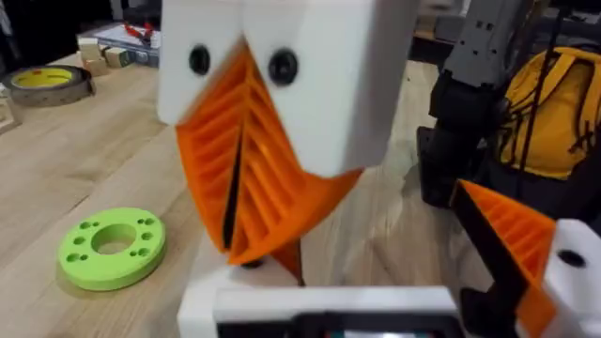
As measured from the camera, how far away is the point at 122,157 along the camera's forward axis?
0.446m

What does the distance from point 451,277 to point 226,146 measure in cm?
29.7

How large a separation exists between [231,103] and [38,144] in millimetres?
439

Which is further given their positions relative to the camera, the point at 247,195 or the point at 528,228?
the point at 528,228

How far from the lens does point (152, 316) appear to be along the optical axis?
28.2 cm

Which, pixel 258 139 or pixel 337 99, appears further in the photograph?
pixel 258 139

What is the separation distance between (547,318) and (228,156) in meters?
0.167

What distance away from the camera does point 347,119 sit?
0.332 feet

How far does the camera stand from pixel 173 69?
0.485ft

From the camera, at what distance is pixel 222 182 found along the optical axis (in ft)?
0.506

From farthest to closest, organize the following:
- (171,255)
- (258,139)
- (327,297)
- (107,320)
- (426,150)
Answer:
(426,150) > (171,255) > (107,320) > (258,139) > (327,297)

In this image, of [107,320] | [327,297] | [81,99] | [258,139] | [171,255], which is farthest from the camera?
[81,99]

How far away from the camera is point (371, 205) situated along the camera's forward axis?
424 mm

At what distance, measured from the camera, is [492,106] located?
412mm

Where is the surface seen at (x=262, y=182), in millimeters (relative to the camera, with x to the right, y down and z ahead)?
(-14, 4, 133)

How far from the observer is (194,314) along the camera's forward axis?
10.9 centimetres

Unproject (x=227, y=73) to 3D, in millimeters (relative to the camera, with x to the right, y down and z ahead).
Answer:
(-28, -39, 137)

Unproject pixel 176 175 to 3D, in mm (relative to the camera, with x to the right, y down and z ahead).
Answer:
(-153, 4, 430)

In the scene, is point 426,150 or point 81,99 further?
point 81,99

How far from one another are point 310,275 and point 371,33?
0.274 metres

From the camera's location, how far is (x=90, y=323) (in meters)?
0.273

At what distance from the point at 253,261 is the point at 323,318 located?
0.070m

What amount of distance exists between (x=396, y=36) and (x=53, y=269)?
1.131ft
